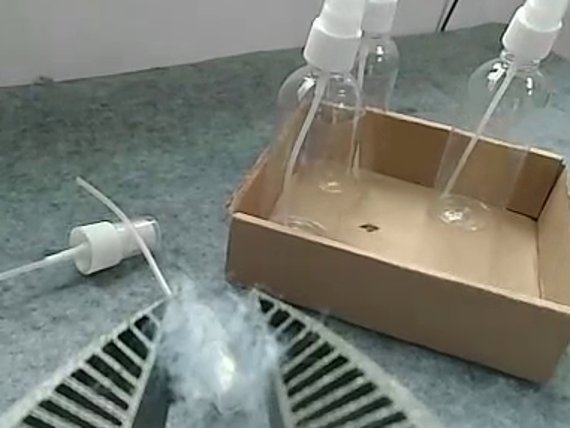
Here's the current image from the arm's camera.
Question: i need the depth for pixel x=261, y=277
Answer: I'd estimate 320 mm.

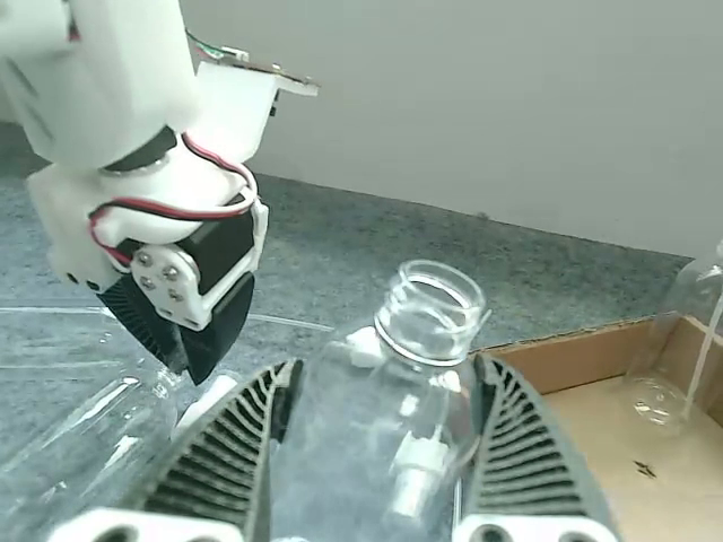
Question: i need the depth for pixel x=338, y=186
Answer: I'd estimate 495 mm.

